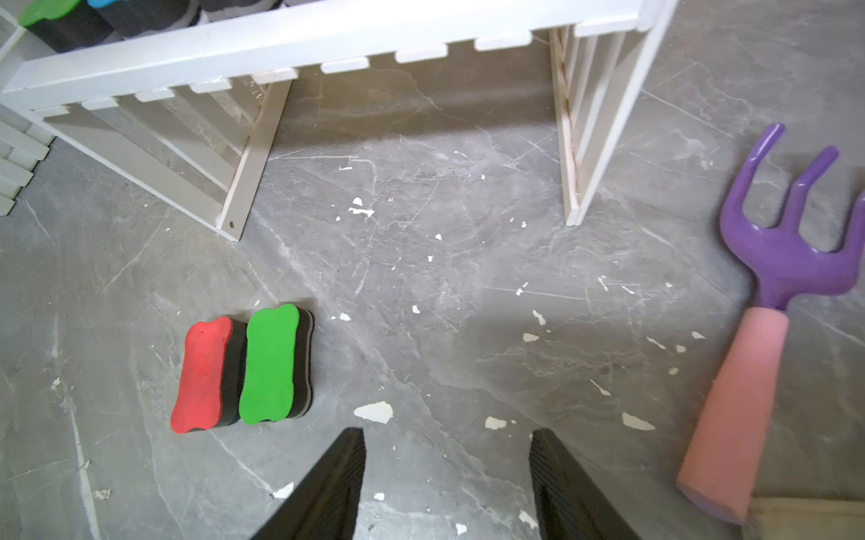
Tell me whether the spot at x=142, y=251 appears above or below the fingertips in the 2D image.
Above.
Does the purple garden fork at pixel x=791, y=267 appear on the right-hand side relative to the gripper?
Yep.
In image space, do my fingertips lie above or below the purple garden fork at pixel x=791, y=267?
Below.
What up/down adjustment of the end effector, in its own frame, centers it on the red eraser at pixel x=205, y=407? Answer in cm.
7.6 centimeters down.
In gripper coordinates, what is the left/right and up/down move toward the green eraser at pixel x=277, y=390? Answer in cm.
10.7 centimeters left, then 6.3 centimeters down.
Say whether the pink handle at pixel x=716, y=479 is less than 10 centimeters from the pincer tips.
Nope.
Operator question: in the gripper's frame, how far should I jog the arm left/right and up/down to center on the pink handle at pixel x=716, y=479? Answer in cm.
12.9 centimeters right, then 5.8 centimeters down.
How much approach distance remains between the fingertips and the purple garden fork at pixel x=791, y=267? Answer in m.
0.099 meters.
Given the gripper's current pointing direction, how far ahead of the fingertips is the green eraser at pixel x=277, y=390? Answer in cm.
8.0 centimeters.
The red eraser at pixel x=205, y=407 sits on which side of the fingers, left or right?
Left.
